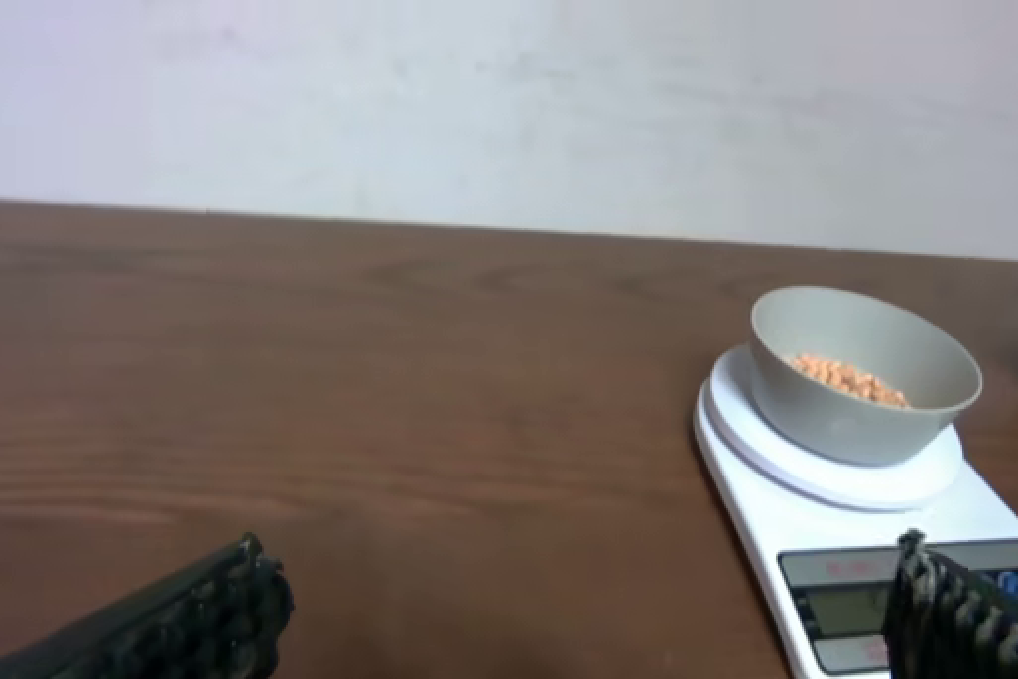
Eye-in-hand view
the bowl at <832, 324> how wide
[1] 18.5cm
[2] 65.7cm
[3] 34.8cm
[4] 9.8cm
4
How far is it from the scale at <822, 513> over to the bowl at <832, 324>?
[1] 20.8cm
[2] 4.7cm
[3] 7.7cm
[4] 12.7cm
4
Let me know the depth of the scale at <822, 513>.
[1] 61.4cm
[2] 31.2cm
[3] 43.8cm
2
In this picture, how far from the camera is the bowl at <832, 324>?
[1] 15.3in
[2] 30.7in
1
